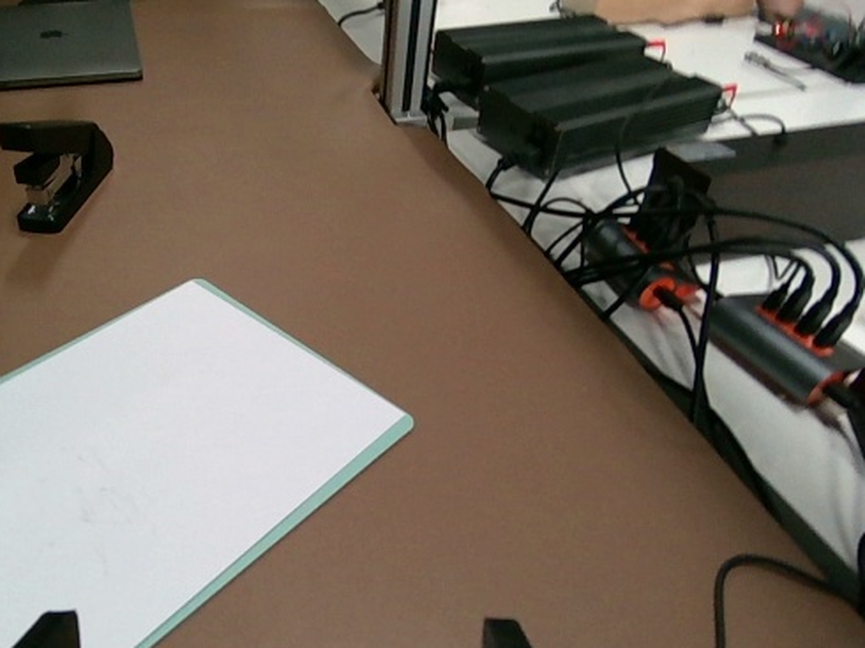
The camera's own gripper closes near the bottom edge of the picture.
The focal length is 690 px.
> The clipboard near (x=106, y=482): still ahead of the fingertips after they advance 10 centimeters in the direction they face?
yes
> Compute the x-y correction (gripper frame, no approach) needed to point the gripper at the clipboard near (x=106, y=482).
left by 4.6 inches / down by 0.9 inches
